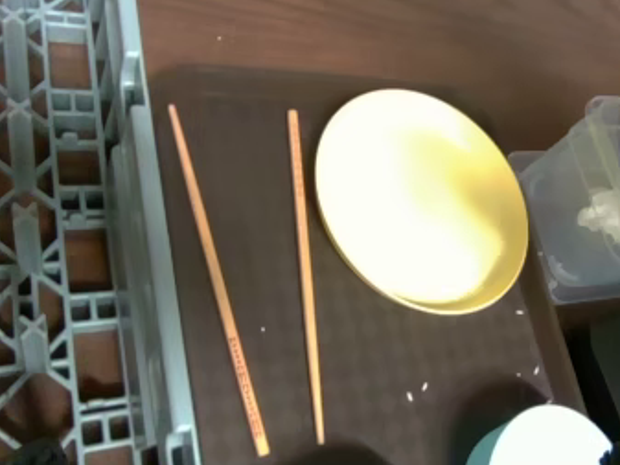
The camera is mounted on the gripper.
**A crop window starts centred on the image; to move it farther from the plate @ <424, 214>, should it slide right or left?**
left

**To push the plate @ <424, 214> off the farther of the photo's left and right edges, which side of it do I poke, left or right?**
right

